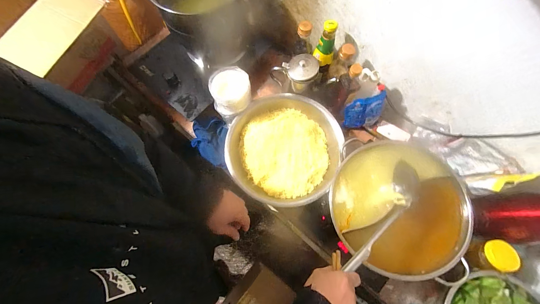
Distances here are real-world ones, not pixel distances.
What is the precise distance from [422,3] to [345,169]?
42.1cm

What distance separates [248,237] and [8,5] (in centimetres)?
133.7

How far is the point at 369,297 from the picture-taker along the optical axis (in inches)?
38.14

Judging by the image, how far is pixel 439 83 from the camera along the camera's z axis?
2.053ft

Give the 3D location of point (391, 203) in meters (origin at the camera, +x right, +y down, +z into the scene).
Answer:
(0.315, 0.135, 0.606)

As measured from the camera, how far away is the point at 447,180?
62.5 centimetres

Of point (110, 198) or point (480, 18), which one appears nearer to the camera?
point (110, 198)

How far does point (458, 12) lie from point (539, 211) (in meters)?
0.508

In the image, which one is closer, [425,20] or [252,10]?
[425,20]

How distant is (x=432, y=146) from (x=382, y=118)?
174 mm

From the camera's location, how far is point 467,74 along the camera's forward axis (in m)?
0.563

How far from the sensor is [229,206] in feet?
1.560

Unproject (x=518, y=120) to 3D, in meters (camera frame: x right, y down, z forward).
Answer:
(0.577, -0.072, 0.542)

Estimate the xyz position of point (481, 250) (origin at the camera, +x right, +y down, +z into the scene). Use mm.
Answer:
(570, 265, 629)

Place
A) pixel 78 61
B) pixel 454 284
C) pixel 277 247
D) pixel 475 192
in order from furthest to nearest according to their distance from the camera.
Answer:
pixel 277 247
pixel 78 61
pixel 475 192
pixel 454 284

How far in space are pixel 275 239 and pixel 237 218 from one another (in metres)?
0.973

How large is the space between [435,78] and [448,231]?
0.405 meters

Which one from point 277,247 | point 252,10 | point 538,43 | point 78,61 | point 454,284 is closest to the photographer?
point 538,43

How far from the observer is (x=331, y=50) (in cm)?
71.0

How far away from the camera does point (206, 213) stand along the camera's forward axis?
17.42 inches

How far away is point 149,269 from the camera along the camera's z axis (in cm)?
28.2

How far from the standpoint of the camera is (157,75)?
81.4 centimetres

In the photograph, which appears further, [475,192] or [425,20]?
[475,192]
